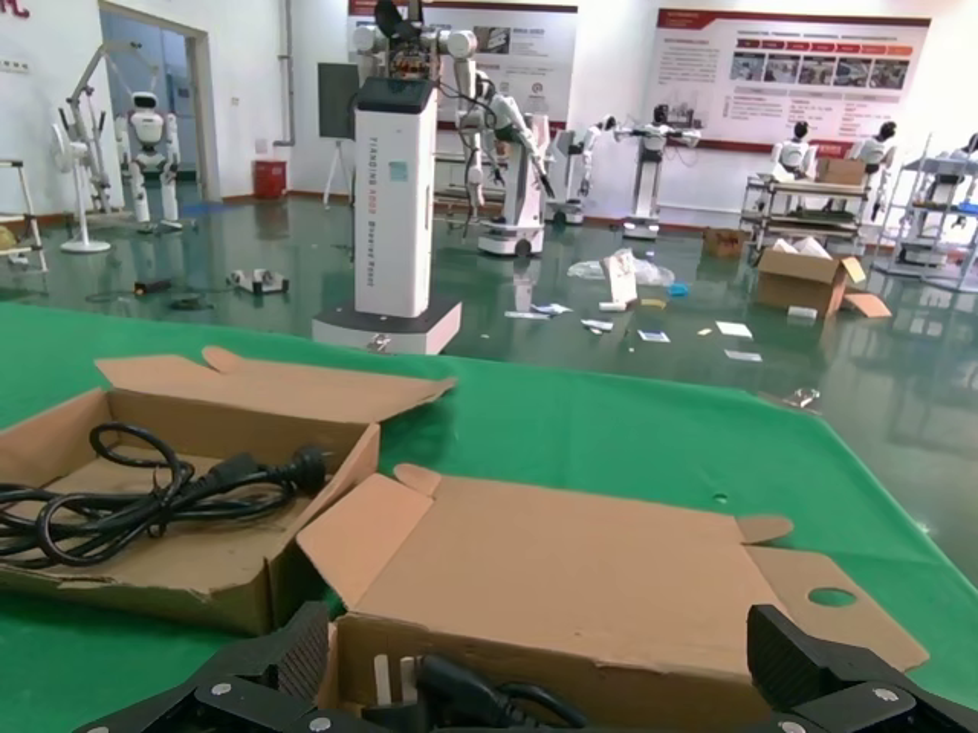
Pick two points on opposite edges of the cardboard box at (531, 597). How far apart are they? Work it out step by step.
Actual span ≈ 30.3 cm
Edge pixels: (328, 582), (897, 624)
Apparent span = sqrt((897 - 328)^2 + (624 - 582)^2) = 571 px
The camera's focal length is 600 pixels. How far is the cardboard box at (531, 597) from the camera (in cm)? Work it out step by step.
Distance = focal length * actual span / apparent span = 600 * 30.3 / 571 = 31.8 cm
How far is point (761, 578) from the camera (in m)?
0.367
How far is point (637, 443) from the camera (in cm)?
59.7
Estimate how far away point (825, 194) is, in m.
5.346
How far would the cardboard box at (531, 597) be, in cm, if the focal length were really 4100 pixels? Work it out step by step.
Distance = focal length * actual span / apparent span = 4100 * 30.3 / 571 = 217.6 cm
